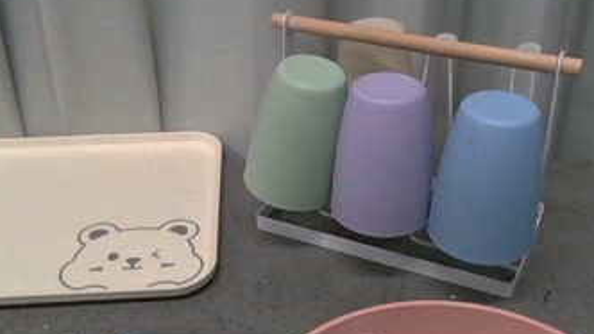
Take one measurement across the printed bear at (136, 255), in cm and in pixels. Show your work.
True span ≈ 10.4 cm
Opposite edges: (73, 259), (196, 253)
Apparent span = √((196 − 73)² + (259 − 253)²) = 123 px
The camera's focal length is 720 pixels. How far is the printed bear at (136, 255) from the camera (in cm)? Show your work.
Distance from the camera = focal length × true span / apparent span = 720 × 10.4 / 123 = 60.9 cm
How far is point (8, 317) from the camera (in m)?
0.55
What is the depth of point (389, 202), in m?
0.52
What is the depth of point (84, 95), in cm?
74.0
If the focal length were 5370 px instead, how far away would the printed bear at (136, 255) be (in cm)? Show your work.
Distance from the camera = focal length × true span / apparent span = 5370 × 10.4 / 123 = 454.0 cm
